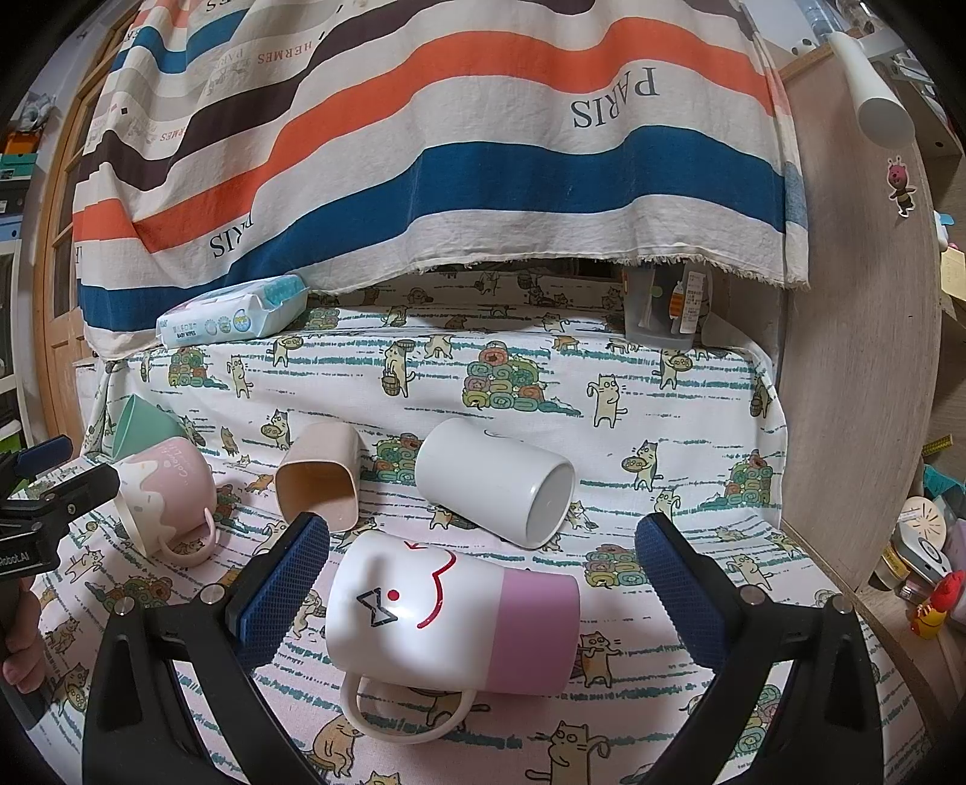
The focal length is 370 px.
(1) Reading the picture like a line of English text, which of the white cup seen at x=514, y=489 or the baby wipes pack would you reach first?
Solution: the baby wipes pack
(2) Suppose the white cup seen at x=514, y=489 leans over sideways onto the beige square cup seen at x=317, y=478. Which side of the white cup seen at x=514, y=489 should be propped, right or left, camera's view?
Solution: left
